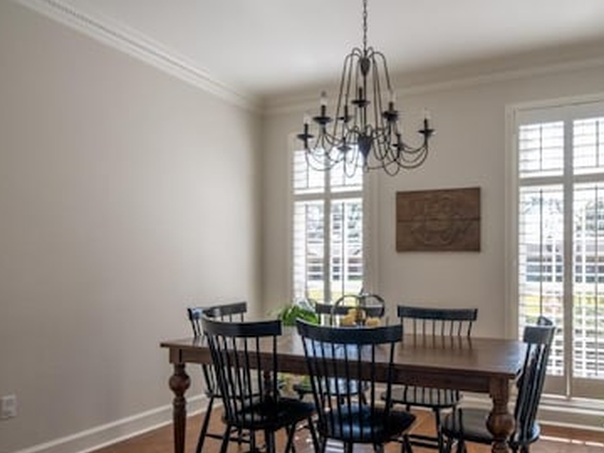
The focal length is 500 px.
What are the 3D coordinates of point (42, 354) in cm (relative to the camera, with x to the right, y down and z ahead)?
(-154, 79, 323)

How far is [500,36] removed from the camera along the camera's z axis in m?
3.52

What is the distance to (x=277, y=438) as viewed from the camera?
3.46 metres

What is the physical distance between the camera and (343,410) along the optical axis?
99.0 inches

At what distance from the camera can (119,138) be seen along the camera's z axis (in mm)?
3805

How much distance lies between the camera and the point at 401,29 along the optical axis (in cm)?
353

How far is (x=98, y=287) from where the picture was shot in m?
3.57

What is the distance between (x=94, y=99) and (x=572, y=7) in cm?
317

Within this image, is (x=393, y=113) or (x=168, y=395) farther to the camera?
(x=168, y=395)

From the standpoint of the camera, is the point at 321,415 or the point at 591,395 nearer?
the point at 321,415

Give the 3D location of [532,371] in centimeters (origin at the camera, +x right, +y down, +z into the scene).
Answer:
(104, 65, 210)

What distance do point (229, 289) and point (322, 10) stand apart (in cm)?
248

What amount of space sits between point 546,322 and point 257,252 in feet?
10.4

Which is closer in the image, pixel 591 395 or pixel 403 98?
pixel 591 395

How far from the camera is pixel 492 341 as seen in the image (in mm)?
2771

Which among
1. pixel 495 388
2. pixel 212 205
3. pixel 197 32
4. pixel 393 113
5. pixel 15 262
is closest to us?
pixel 495 388

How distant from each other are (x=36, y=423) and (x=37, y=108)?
189cm

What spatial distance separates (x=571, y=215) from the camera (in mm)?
3562

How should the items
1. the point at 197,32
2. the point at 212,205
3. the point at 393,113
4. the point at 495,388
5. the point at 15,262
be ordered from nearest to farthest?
1. the point at 495,388
2. the point at 393,113
3. the point at 15,262
4. the point at 197,32
5. the point at 212,205

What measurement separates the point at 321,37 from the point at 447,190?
1530 millimetres

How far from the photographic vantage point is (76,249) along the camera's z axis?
3462 mm

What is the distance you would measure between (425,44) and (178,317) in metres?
2.84

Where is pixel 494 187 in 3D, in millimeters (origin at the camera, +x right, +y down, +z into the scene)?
(1551, -315, 3896)
